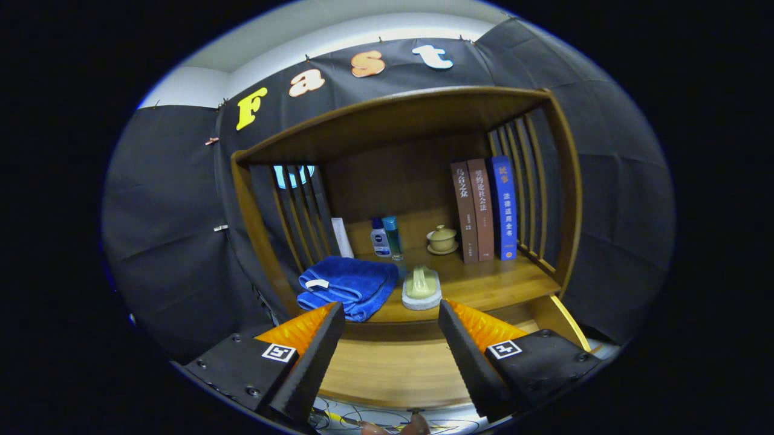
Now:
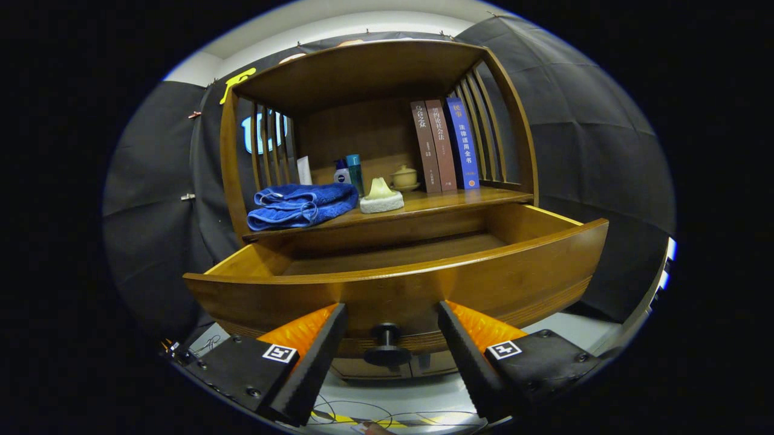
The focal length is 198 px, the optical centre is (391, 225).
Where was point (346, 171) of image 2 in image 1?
[383, 232]
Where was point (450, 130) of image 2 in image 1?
[494, 197]
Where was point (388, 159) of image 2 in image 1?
[425, 215]
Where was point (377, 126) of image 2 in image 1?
[412, 177]
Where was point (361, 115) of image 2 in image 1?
[394, 163]
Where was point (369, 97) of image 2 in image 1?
[401, 143]
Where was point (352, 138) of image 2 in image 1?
[386, 190]
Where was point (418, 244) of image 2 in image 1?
hidden
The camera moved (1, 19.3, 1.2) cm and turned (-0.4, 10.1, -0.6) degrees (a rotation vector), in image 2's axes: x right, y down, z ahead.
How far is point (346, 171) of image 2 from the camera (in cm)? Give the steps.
In image 1: (383, 232)
Lens distortion: too large to triangulate
Estimated depth ≈ 53.9 cm
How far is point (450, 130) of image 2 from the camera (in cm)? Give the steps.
In image 1: (494, 197)
Lens distortion: too large to triangulate
Estimated depth ≈ 41.2 cm
